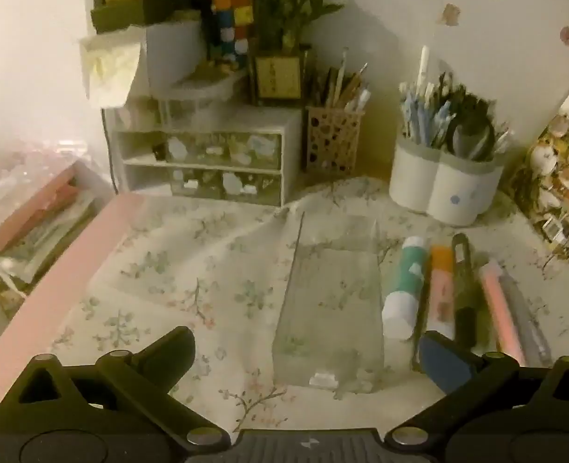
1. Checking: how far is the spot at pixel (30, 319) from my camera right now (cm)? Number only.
27.3
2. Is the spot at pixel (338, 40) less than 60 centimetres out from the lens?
Yes
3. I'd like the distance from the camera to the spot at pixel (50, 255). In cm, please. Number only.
47.2
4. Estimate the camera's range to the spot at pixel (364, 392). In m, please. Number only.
0.227
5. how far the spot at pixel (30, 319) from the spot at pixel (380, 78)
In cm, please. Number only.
50.9
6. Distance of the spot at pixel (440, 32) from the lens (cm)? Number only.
37.5
